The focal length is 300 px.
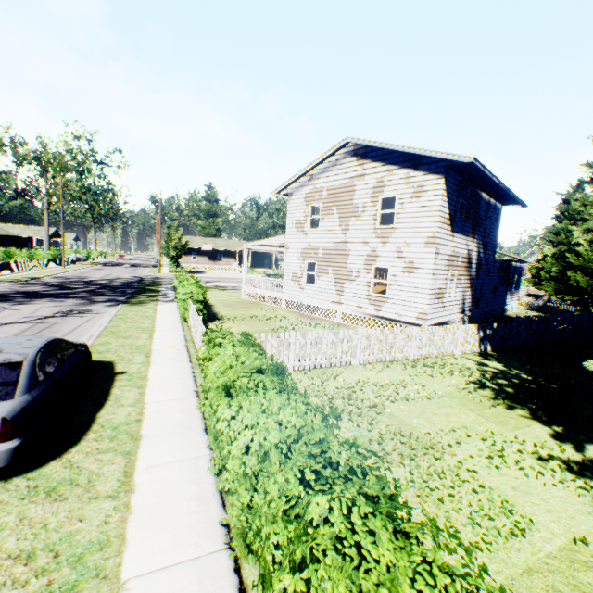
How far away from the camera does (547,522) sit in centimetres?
430

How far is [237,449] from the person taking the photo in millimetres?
3064

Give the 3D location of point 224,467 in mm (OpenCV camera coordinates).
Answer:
(-1168, 2781, 4824)

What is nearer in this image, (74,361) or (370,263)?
(74,361)

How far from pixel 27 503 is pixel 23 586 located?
1.27 m

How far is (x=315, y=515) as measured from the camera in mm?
2057

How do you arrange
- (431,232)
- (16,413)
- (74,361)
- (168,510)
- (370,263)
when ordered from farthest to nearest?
(370,263) > (431,232) > (74,361) > (16,413) > (168,510)

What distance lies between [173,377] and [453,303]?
46.9ft

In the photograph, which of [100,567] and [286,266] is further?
[286,266]

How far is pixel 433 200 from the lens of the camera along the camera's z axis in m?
13.3

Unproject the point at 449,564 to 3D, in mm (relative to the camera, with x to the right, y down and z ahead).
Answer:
(935, 1636, 1809)

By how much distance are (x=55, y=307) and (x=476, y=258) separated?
24.3 meters

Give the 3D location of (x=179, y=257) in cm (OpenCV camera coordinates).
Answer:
(-1797, -604, 4547)

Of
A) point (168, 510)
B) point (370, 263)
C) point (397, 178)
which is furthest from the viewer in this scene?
point (370, 263)

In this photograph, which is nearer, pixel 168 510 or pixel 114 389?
pixel 168 510

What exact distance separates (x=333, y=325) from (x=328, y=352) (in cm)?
660

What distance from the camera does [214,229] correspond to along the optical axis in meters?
71.3

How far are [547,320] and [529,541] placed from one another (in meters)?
14.3

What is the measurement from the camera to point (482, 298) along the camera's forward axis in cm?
1961

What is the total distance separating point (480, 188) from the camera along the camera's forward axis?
1592cm

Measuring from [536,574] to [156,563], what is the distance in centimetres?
445

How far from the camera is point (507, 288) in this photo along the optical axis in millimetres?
24172

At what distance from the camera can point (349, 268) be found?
54.9 ft
